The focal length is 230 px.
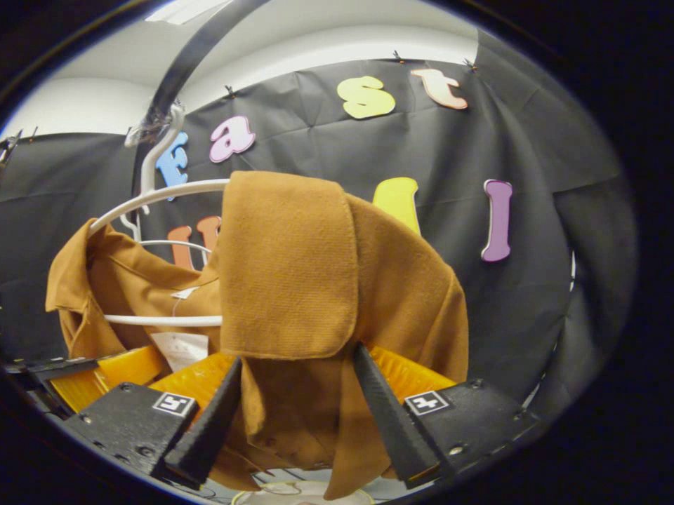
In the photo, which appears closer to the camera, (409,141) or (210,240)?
(409,141)

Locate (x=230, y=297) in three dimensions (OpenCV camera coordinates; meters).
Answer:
(-0.042, 0.021, 0.081)

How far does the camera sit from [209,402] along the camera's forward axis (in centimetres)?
6.0

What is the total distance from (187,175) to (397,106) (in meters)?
0.916

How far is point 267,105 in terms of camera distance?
28.37 inches

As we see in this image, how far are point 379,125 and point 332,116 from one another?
0.179 m

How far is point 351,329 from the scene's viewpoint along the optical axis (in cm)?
9.3

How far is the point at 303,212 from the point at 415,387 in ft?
0.351

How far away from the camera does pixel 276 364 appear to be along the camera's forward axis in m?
0.111

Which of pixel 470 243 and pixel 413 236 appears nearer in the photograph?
pixel 413 236

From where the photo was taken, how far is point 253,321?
0.264 ft

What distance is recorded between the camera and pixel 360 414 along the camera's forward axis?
0.109 m

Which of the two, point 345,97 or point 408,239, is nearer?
point 408,239

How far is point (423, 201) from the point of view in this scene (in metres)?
0.640

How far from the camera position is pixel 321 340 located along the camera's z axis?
0.086 metres

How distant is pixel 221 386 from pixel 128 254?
15.5 centimetres

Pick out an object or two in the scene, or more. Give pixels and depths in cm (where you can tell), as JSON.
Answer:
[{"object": "coat", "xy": [299, 266], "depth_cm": 9.3}, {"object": "hanger", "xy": [159, 196]}]

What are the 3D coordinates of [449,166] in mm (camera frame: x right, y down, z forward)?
(376, -312, 618)
